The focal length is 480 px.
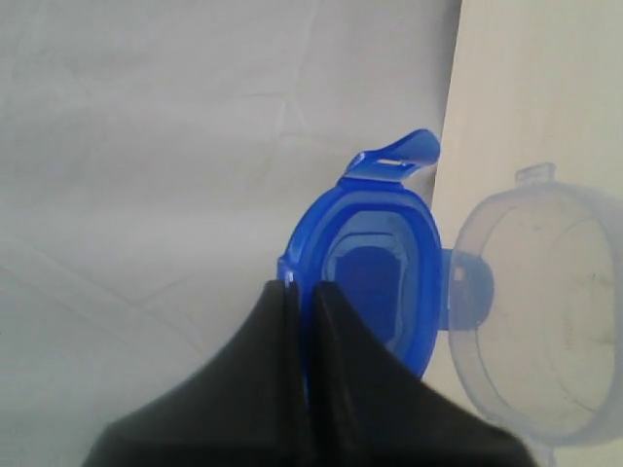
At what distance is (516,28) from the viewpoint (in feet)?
1.42

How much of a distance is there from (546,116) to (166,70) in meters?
0.36

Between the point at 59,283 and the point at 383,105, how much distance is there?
382mm

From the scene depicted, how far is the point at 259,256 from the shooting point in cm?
51.0

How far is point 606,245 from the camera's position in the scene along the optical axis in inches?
12.60

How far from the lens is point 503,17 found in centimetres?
45.5

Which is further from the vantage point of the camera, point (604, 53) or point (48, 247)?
point (48, 247)

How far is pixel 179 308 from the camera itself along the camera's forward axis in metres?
0.50

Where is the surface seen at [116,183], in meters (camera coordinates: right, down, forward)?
(-0.194, -0.029, 0.484)

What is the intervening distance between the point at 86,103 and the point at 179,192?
0.12 meters

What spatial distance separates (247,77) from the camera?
0.50m

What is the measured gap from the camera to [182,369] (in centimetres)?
50.0

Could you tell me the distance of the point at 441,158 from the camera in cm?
54.1

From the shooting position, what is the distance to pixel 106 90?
1.574 ft

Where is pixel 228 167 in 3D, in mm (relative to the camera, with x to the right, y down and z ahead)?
(-85, -46, 502)

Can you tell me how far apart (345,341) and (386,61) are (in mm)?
489

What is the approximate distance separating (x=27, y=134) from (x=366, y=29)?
362 millimetres

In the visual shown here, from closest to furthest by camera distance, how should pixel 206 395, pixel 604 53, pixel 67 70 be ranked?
pixel 206 395 < pixel 604 53 < pixel 67 70

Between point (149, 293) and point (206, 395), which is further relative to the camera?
point (149, 293)

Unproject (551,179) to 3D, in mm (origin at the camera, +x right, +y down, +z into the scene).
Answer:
(187, -25, 375)

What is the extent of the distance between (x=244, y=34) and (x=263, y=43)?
0.82 inches

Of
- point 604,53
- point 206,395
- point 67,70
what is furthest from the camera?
point 67,70
